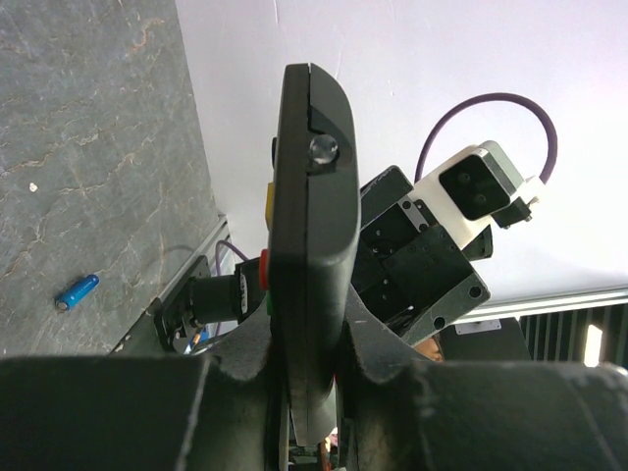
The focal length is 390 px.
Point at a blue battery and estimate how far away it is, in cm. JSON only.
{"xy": [69, 299], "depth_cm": 27.5}
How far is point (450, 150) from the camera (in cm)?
76.5
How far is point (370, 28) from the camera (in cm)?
68.9
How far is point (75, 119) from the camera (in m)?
0.32
